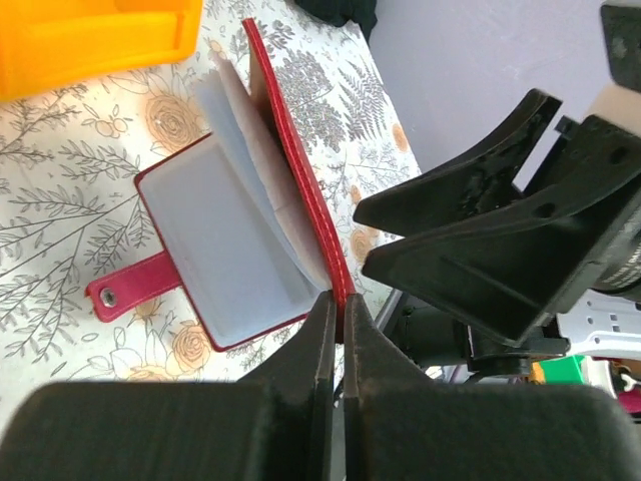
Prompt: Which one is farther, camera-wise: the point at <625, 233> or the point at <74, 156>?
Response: point at <74, 156>

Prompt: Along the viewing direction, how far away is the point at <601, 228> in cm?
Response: 16.5

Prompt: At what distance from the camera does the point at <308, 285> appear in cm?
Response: 15.7

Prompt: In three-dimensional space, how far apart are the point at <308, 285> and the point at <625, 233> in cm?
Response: 13.0

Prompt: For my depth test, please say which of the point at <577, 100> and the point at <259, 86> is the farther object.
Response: point at <577, 100>

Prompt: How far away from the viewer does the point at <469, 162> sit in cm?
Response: 22.8

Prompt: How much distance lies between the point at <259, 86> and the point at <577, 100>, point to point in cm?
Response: 56.4

